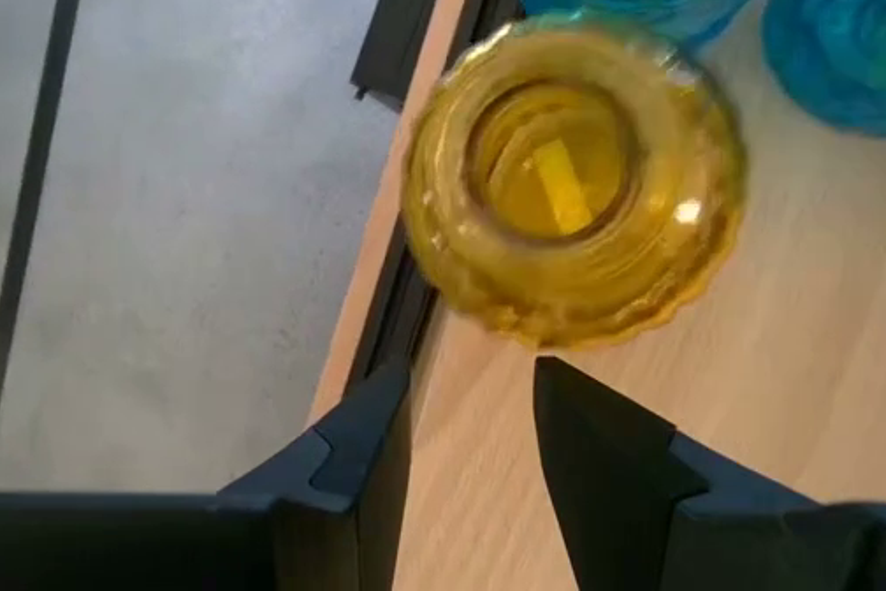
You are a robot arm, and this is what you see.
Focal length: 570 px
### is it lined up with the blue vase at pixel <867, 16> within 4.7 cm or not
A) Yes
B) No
B

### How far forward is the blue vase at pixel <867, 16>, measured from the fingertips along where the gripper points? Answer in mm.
21 mm

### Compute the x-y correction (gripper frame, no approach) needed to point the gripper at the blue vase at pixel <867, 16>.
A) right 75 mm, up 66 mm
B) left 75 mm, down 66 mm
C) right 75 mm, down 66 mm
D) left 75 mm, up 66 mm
A

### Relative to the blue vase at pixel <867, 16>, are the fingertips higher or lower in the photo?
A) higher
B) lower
B

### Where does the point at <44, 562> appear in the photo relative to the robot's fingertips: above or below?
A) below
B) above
A

